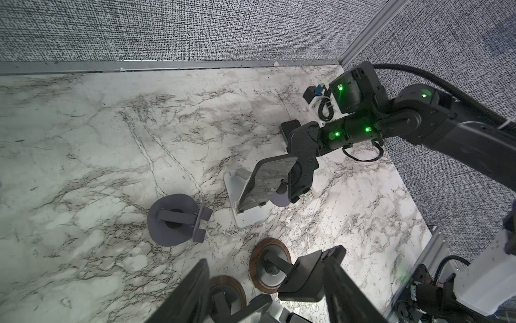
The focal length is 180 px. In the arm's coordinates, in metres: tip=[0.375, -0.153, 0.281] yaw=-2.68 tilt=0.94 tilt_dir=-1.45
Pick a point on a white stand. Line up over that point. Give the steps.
White stand: at (253, 216)
Spot straight below the gripper: (199, 255)
Gap right in the picture ≈ 0.099 m
Gap up in the picture ≈ 0.068 m
Picture right, in the arm's axes = (cos(yaw), sin(yaw)) = (cos(-2.68), sin(-2.68)) = (-0.895, -0.445)
Picture up, in the arm's axes = (-sin(yaw), cos(yaw)) = (0.445, -0.895)
Move = gap right × picture right + gap up × picture up = 0.099 × (-0.895, -0.445) + 0.068 × (0.445, -0.895) = (-0.058, -0.105) m
Goal = tip + move = (0.375, -0.153) + (-0.058, -0.105) = (0.317, -0.258) m
Length of the move = √((-0.058)² + (-0.105)²) = 0.120 m
Lined up already (within 0.02 m)? 0.120 ≥ 0.02, so no
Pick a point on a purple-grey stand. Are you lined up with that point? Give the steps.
Purple-grey stand: at (174, 216)
Spot straight below the gripper: (199, 255)
Gap right in the picture ≈ -0.050 m
Gap up in the picture ≈ 0.058 m
Picture right, in the arm's axes = (cos(yaw), sin(yaw)) = (cos(-2.68), sin(-2.68)) = (-0.895, -0.445)
Picture up, in the arm's axes = (-sin(yaw), cos(yaw)) = (0.445, -0.895)
Move = gap right × picture right + gap up × picture up = -0.050 × (-0.895, -0.445) + 0.058 × (0.445, -0.895) = (0.071, -0.030) m
Goal = tip + move = (0.375, -0.153) + (0.071, -0.030) = (0.446, -0.183) m
Length of the move = √(0.071² + (-0.030)²) = 0.077 m
Lined up (within 0.02 m)? 0.077 ≥ 0.02, so no
